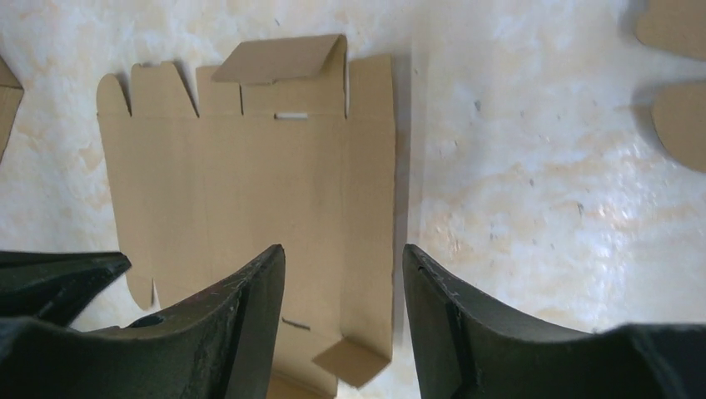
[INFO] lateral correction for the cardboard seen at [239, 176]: left
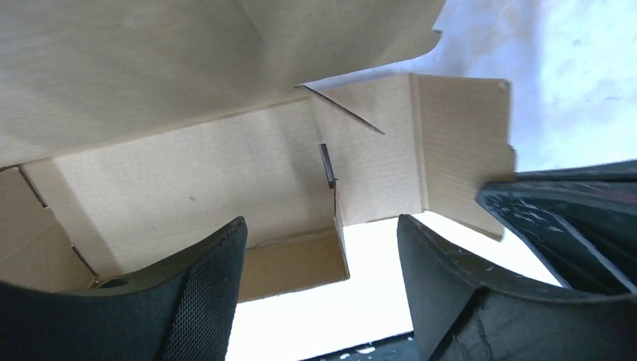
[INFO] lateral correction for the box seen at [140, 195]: left
